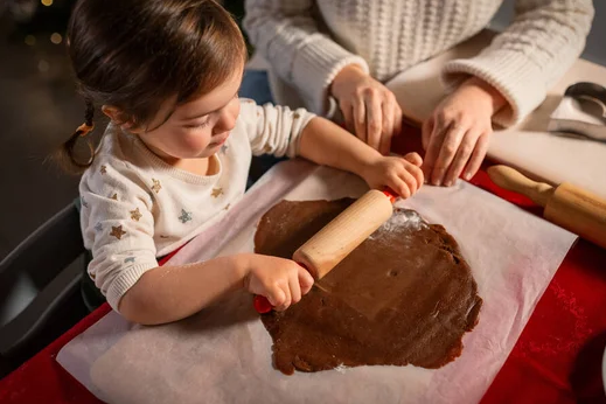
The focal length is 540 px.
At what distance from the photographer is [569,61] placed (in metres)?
0.97

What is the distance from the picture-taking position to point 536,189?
2.55 ft

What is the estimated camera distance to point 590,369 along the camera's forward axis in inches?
24.7

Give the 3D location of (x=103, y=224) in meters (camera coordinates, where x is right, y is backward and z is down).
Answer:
(-0.24, -0.66, 0.03)

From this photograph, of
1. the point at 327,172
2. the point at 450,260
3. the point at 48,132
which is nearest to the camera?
the point at 450,260

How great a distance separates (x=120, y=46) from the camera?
0.58 meters

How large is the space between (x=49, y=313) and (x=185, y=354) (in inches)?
13.8

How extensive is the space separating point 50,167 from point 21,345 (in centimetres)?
121

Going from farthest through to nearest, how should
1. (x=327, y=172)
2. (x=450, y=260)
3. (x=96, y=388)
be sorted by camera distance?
1. (x=327, y=172)
2. (x=450, y=260)
3. (x=96, y=388)

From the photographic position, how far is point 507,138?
34.8 inches

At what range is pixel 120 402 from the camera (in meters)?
0.59

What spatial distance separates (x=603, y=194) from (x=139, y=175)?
2.13 feet

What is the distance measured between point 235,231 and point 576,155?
539 millimetres

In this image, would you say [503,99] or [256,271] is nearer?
[256,271]

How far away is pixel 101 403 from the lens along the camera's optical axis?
61cm

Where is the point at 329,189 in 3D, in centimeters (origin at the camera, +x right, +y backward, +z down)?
(4, -84, -2)

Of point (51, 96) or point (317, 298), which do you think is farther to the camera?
point (51, 96)

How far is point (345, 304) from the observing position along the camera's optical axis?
0.67m

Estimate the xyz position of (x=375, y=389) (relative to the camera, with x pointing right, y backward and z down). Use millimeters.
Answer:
(80, -599, 207)

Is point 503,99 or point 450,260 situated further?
point 503,99

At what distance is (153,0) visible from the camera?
0.58 meters

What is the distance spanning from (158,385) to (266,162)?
1.72 ft

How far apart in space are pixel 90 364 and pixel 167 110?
0.31 m
